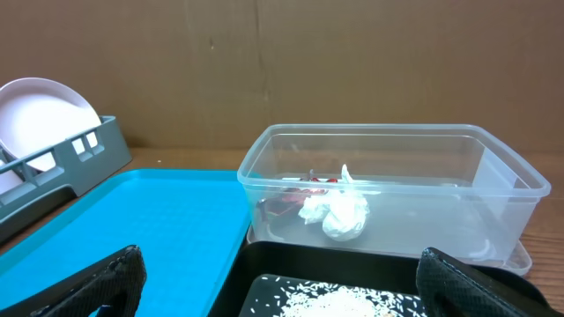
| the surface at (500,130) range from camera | 21.3 in. |
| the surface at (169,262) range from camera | 13.7 in. |
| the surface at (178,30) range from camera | 22.8 in. |
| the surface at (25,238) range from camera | 16.5 in. |
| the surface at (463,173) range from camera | 16.9 in. |
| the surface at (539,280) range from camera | 11.4 in. |
